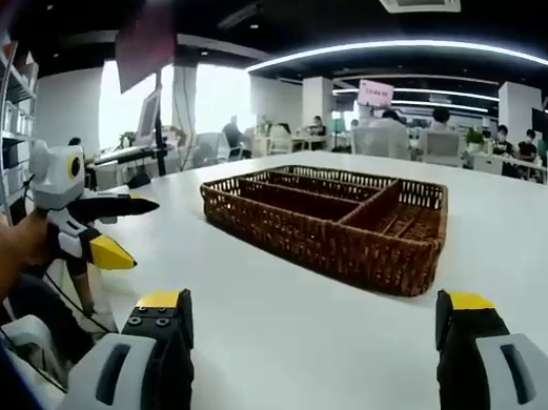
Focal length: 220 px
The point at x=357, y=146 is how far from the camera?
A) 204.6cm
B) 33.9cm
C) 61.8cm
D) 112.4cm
A
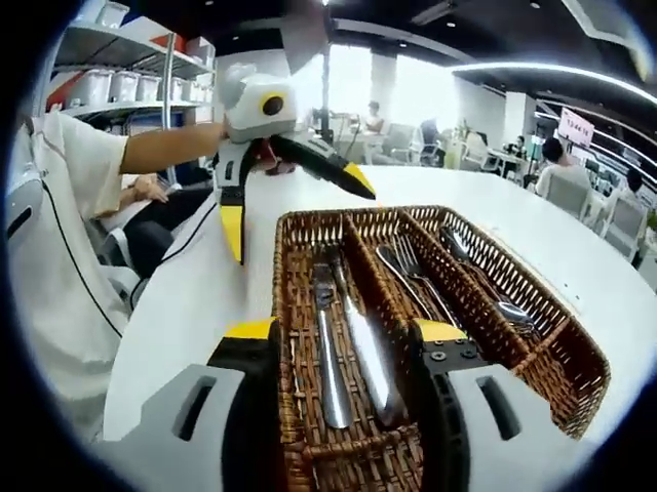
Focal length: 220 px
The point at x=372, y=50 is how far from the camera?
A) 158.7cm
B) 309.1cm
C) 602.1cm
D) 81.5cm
B
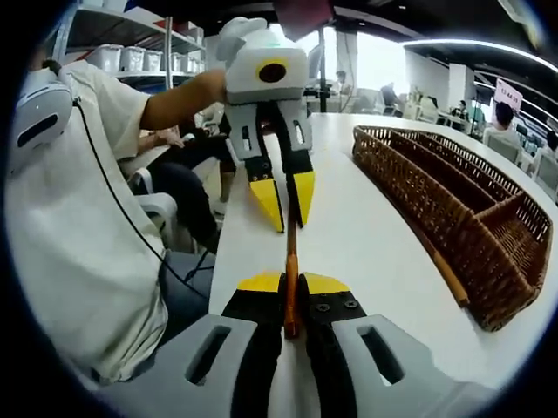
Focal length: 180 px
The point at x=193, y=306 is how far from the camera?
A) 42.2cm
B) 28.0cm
B
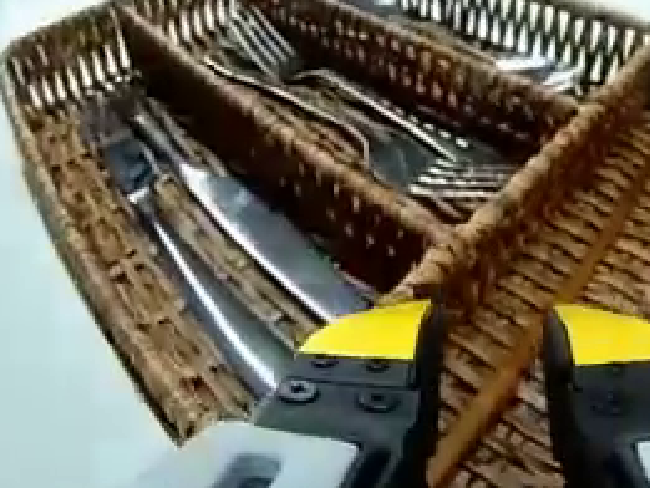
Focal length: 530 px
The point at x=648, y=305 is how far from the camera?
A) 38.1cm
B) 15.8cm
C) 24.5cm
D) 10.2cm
B
